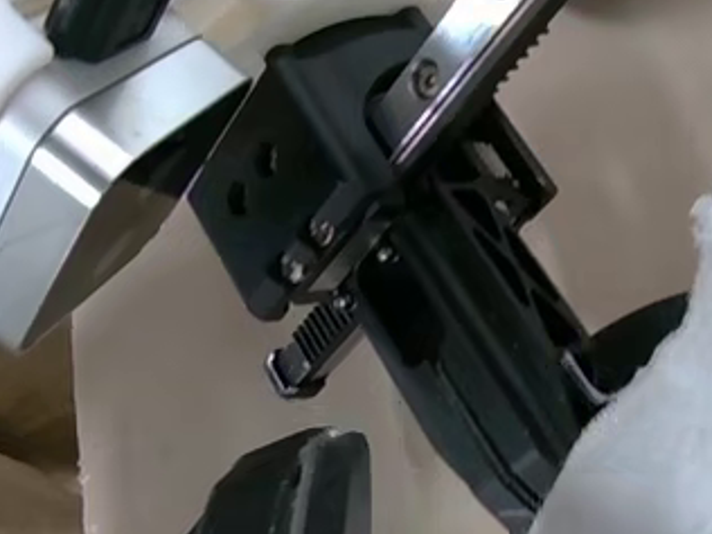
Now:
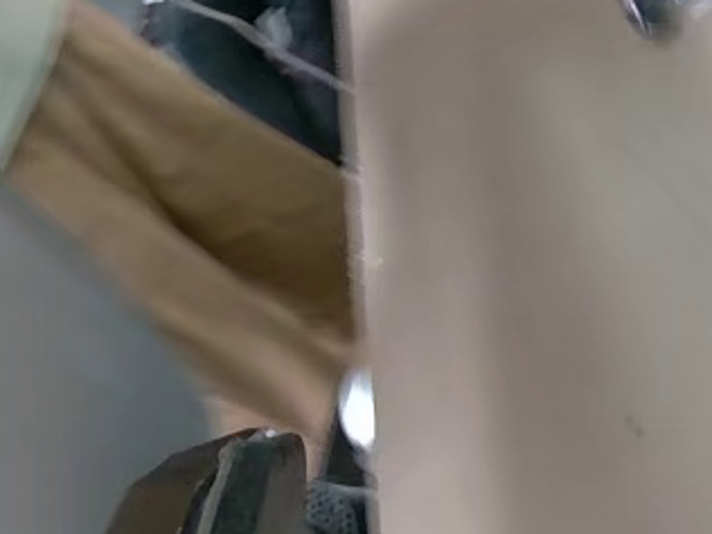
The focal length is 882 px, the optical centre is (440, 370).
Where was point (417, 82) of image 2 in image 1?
[130, 387]
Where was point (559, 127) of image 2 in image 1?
hidden
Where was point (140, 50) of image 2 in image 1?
out of view
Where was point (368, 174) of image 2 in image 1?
[87, 489]
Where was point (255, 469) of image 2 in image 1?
on the gripper
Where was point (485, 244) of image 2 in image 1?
out of view
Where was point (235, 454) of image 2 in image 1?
on the gripper
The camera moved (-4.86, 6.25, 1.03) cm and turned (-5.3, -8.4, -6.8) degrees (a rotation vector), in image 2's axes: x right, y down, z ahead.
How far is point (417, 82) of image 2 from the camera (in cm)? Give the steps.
Match in image 1: (130, 387)
Lens distortion: small
With the camera's turn undone = (130, 387) rotated by (5.3, 8.4, 6.8) degrees = (273, 278)
Shift in y = 278 - 82 = 196 px
Pixels from centre = 278 - 370 = -92 px
Depth = (focal length × move down - pixels from centre × move ahead) / shift = (882 × 6.25 - (-92) × 1.03) / 196 = (5512.5 - (-94.76)) / 196 = 5607.26 / 196 = 28.6 cm
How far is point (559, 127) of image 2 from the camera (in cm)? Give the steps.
Match in image 1: hidden, so can't triangulate
Depth ≈ 23.1 cm
